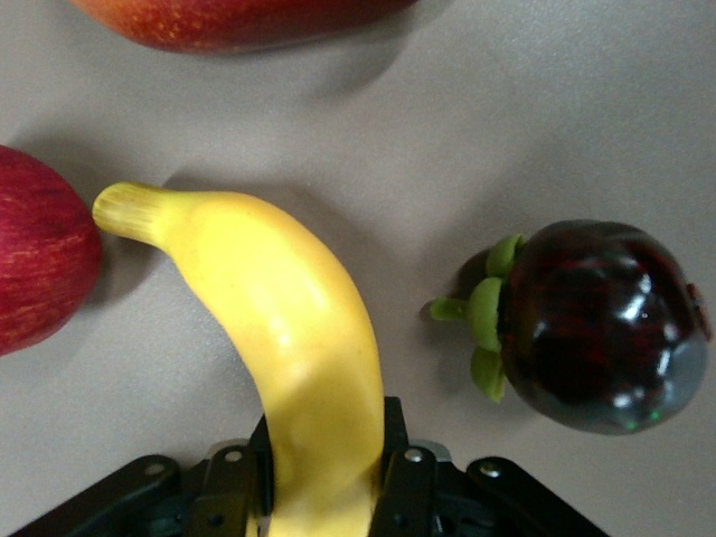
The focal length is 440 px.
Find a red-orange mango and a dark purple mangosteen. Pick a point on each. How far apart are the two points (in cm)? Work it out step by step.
Red-orange mango: pixel (225, 17), depth ≈ 11.2 cm
Dark purple mangosteen: pixel (599, 324), depth ≈ 10.8 cm
Gap across the image ≈ 12.4 cm
Depth gap = 11.2 − 10.8 = 0.4 cm
Total distance = √(gap across the image² + depth gap²) = √(12.4² + 0.4²) = 12.4 cm
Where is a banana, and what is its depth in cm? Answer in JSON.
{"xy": [291, 324], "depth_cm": 10.8}
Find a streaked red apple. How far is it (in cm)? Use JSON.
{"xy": [33, 263], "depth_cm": 12.0}
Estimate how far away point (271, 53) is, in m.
0.149
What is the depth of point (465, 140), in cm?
15.0
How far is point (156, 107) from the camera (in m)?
0.156
